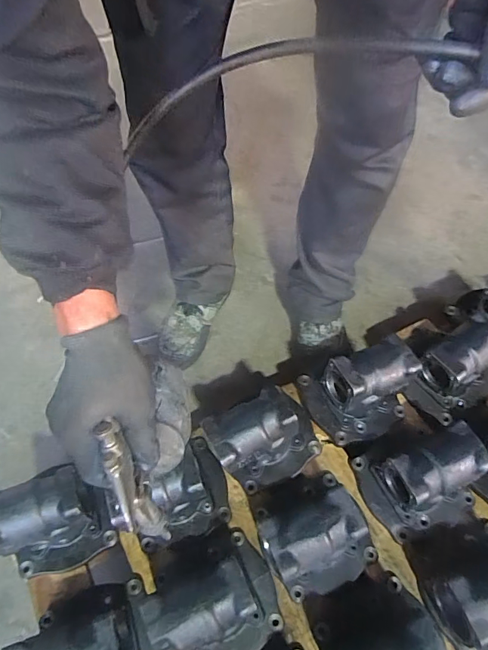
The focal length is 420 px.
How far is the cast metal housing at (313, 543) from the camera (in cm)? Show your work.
Endpoints: (288, 480), (338, 588)
Actual span ≈ 15.7 cm
Apparent span = √((338 − 288)² + (588 − 480)²) = 119 px
Depth = focal length × actual span ÷ apparent span = 420 × 15.7 ÷ 119 = 55.4 cm
